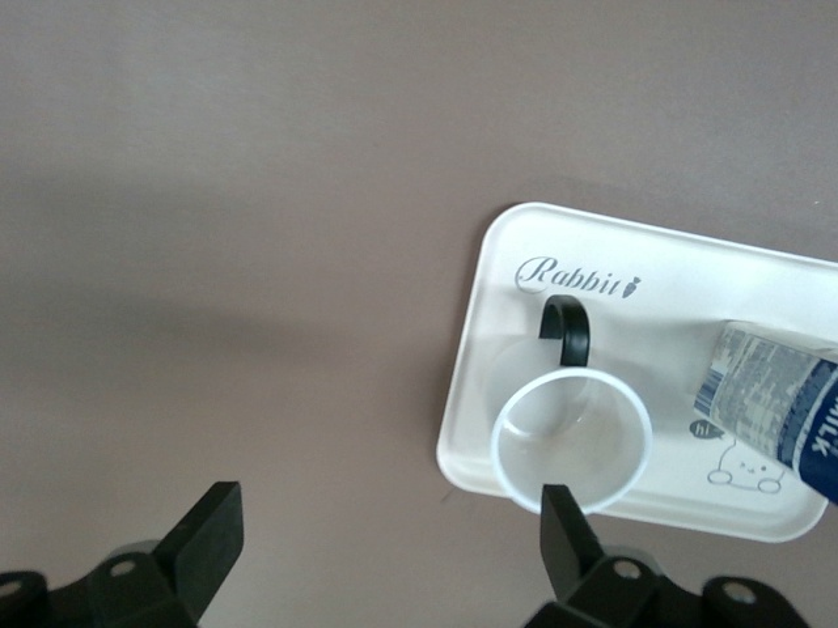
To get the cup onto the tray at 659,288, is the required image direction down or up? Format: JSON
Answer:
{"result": "up"}
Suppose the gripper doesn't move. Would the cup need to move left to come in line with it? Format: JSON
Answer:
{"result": true}
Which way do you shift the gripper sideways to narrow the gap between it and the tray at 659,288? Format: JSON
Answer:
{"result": "right"}
